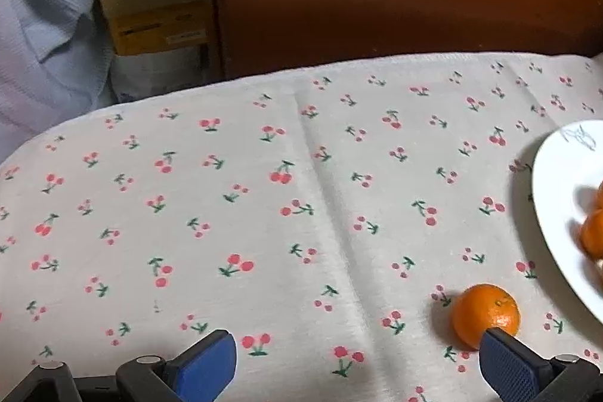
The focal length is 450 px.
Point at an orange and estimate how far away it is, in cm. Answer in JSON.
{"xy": [482, 307], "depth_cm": 19.8}
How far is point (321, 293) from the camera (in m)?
0.221
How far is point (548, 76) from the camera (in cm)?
35.8
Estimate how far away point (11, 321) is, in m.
0.187
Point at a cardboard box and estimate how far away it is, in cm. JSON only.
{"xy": [154, 3], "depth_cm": 41.4}
